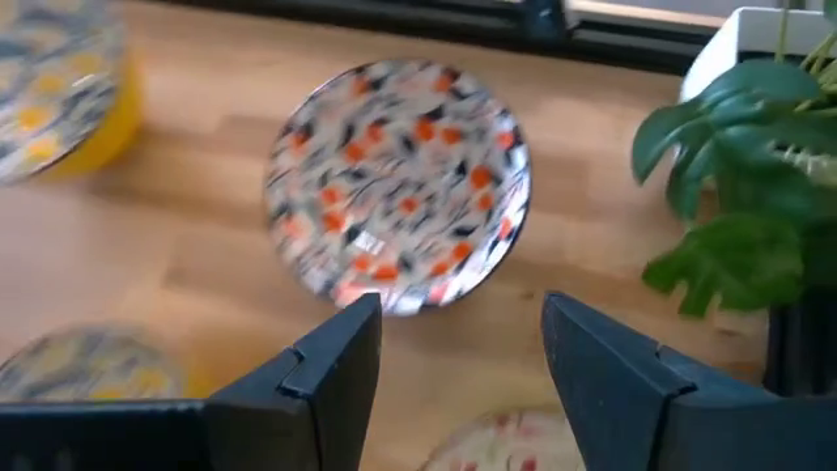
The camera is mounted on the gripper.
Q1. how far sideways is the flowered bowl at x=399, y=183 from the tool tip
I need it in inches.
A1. 1.0 inches to the left to line up with the flowered bowl at x=399, y=183.

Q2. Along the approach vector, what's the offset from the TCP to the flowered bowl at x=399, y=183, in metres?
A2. 0.112 metres in the pointing direction.

